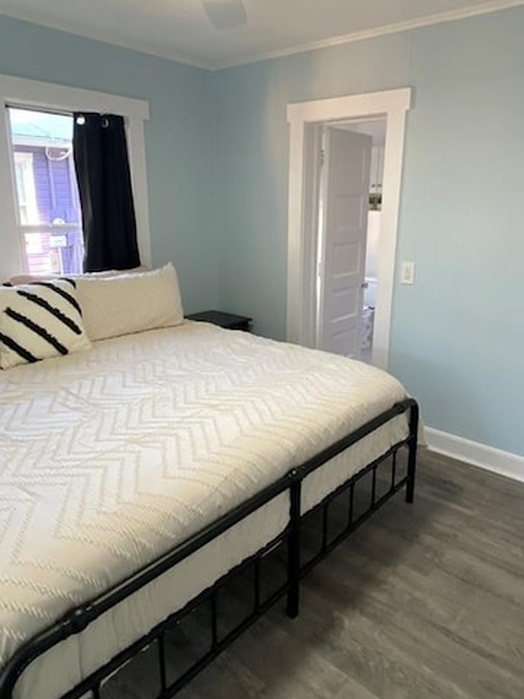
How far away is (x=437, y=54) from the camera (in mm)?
2548

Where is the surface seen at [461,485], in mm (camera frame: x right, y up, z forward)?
(1100, -733, 2721)

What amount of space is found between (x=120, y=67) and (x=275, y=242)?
154 centimetres

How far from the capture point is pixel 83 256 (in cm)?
334

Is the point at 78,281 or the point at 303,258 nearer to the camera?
the point at 78,281

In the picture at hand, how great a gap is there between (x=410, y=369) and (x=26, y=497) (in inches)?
92.2

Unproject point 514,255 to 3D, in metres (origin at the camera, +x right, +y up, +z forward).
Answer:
(1.34, 0.51, 2.52)

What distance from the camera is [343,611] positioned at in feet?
6.35

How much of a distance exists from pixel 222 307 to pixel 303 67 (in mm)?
1952

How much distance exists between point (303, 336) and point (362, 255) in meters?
0.97

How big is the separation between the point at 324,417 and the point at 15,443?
1.07 meters

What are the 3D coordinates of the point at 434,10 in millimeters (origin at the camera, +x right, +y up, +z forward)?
(909, 1778, 2424)

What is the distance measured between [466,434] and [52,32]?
3405 mm

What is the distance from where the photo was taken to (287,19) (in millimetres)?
2649

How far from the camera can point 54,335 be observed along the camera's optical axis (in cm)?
259

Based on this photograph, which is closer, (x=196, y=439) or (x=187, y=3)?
(x=196, y=439)

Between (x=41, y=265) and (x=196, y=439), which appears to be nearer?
(x=196, y=439)

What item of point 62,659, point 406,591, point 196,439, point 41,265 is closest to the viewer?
point 62,659

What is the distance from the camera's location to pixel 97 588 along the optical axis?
1.24 m

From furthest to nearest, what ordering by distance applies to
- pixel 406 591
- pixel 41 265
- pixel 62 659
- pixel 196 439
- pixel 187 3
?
pixel 41 265 > pixel 187 3 > pixel 406 591 > pixel 196 439 > pixel 62 659

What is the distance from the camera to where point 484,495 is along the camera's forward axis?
8.60 feet

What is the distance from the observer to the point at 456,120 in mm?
2563

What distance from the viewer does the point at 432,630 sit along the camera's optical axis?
1.84 metres
